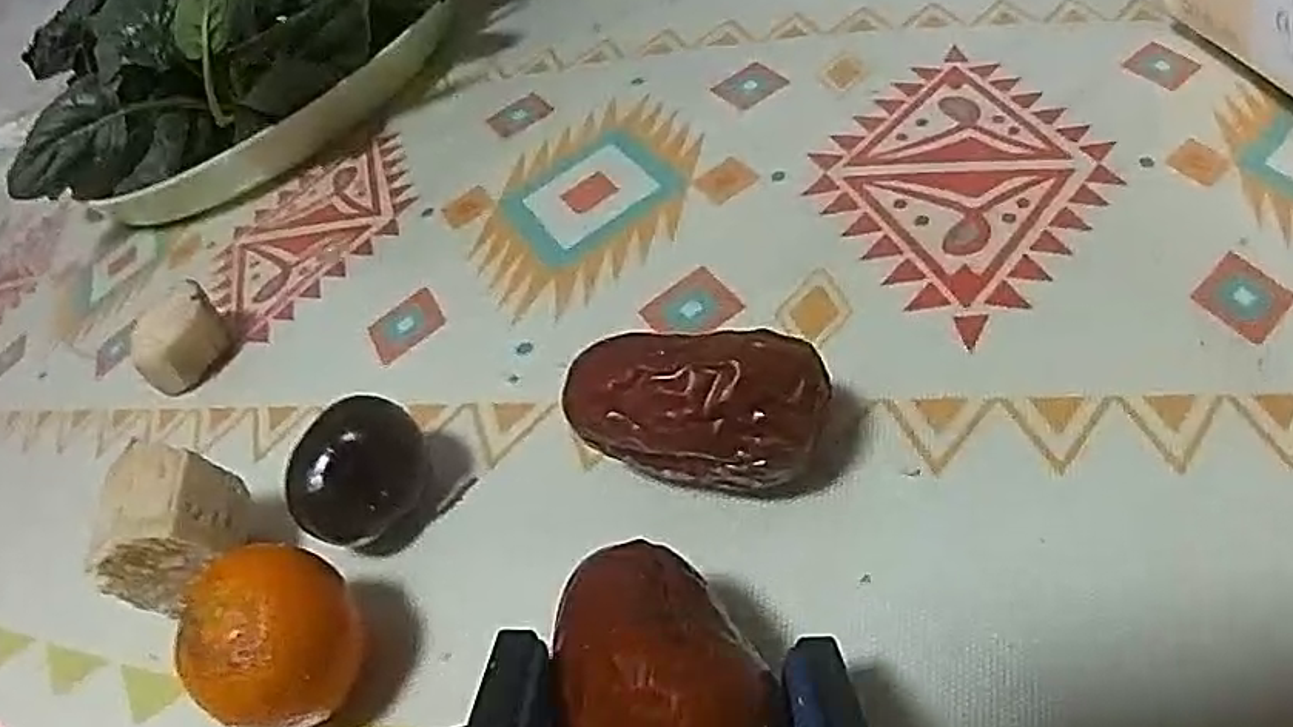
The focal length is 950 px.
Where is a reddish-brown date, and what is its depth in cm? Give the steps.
Pixel: (726, 412)
Edges: (563, 412), (828, 412)
Size in pixels = 828 - 563 = 265 px
Actual size: about 4.4 cm
Distance = focal length * actual size / size in pixels = 950 * 4.4 / 265 = 15.8 cm
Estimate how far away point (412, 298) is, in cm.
22.5
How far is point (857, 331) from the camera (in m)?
0.178
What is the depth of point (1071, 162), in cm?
19.4
